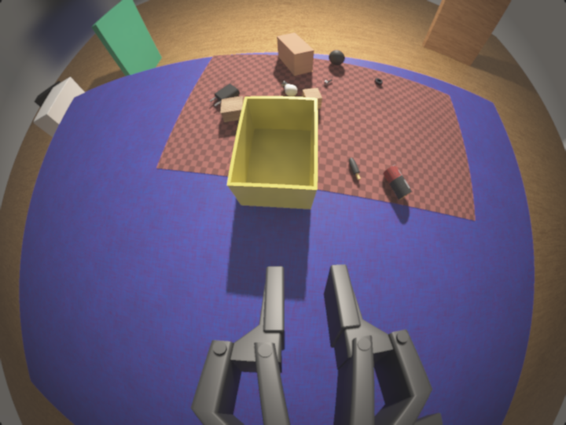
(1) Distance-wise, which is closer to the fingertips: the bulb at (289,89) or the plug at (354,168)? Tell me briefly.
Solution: That would be the plug.
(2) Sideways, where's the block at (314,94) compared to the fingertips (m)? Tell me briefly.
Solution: From here, 0.046 m right.
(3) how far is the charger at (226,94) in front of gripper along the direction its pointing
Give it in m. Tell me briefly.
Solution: Still 0.368 m.
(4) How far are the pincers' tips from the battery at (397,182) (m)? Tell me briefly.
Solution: Distance is 0.270 m.
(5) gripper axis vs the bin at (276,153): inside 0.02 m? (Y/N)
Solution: N
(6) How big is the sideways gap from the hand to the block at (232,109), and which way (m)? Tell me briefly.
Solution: Should be 0.096 m left.
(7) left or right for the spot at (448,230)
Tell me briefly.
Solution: Right for the spot at (448,230).
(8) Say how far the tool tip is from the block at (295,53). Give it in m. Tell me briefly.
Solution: Roughly 0.409 m.
